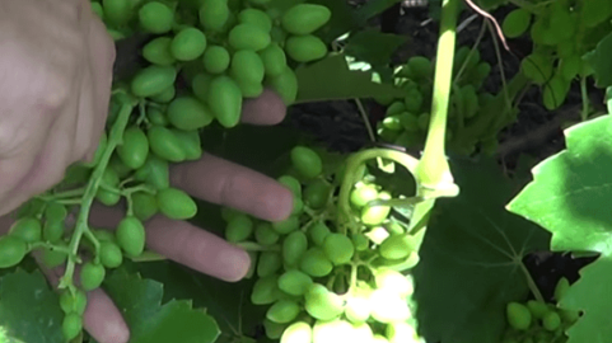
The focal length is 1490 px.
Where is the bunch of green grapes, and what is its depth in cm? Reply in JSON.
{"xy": [172, 90], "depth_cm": 61.4}
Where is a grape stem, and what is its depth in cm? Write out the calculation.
Position in the image: (94, 189)
Endpoints: (59, 286), (127, 98)
Span in the image = √((127 - 59)² + (286 - 98)²) = 200 px
Actual span ≈ 8.0 cm
Distance from the camera = focal length · actual span / span in the image = 1490 · 8.0 / 200 = 59.6 cm
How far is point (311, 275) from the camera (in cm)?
62.4
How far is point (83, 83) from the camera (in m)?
0.59
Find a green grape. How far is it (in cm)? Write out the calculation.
Position in the image: (225, 100)
Endpoints: (219, 76), (232, 126)
Span in the image = √((232 - 219)² + (126 - 76)²) = 52 px
Actual span ≈ 2.0 cm
Distance from the camera = focal length · actual span / span in the image = 1490 · 2.0 / 52 = 57.3 cm
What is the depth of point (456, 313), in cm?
74.7
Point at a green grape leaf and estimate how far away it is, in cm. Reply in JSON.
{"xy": [472, 269], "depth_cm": 75.6}
